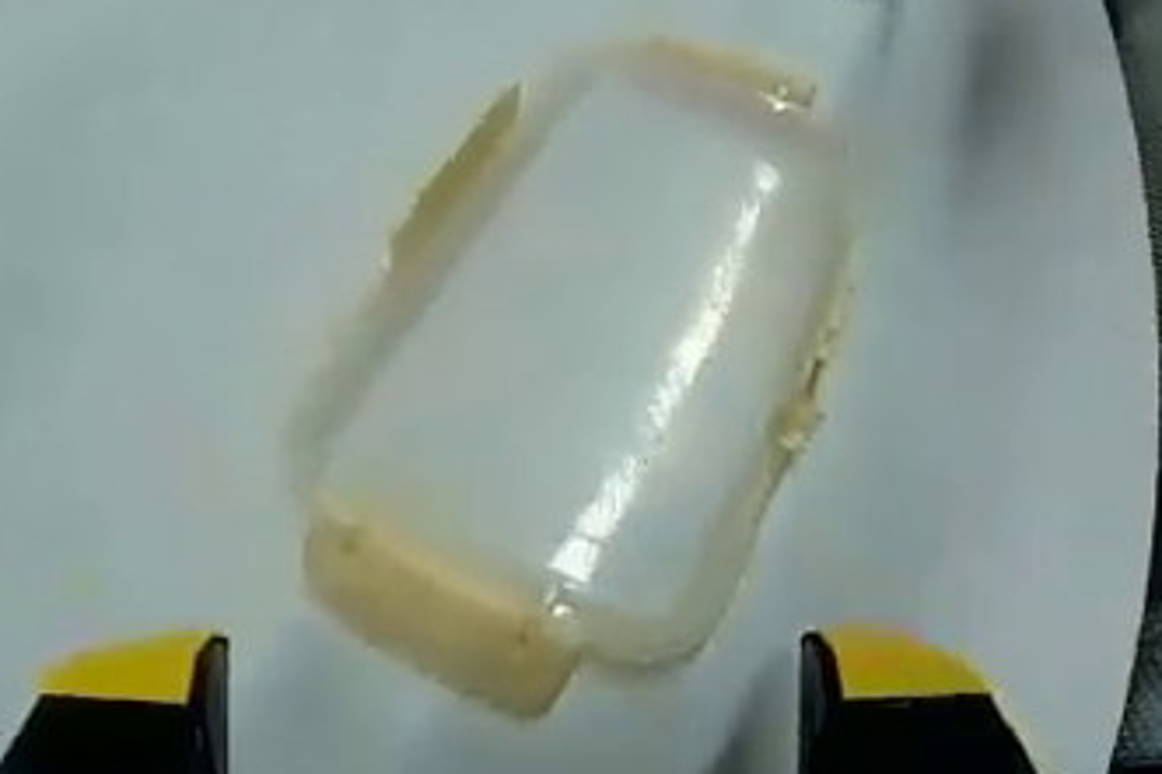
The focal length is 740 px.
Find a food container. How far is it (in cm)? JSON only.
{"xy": [551, 429], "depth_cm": 16.9}
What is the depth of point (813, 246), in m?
0.197
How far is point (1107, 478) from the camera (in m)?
0.155
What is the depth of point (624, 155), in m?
0.217
